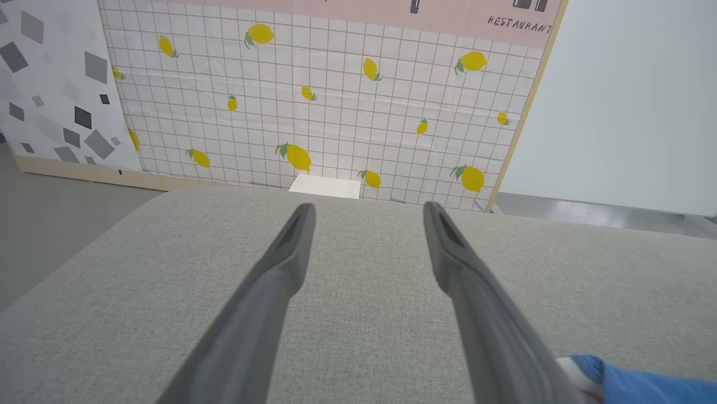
Operator: Measure the surface at (x=462, y=247) to the surface at (x=451, y=187), straight line. Measure in inches. Digits only.
Robot: 35.6
Operator: Please compute the straight-line distance between the surface at (x=612, y=245) and the surface at (x=74, y=54). Measure in inches. Digits only.
Robot: 55.1
Operator: Compute the depth of the surface at (x=612, y=245) in camera coordinates. Measure in inches. Digits only.
Robot: 15.0
